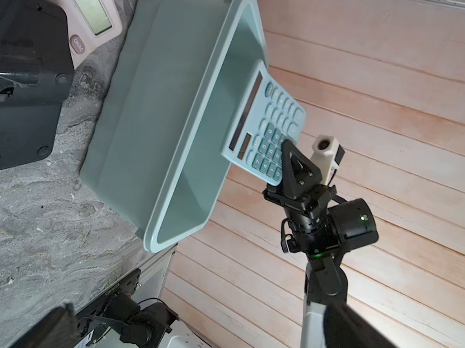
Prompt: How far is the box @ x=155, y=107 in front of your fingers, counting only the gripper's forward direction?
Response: Roughly 22.5cm

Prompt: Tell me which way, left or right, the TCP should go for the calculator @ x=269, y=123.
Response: Right

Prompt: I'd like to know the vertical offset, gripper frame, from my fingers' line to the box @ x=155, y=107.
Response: Up 1.0cm

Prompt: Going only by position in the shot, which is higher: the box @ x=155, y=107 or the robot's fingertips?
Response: The box @ x=155, y=107

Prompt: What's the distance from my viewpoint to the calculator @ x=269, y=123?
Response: Roughly 31.6cm

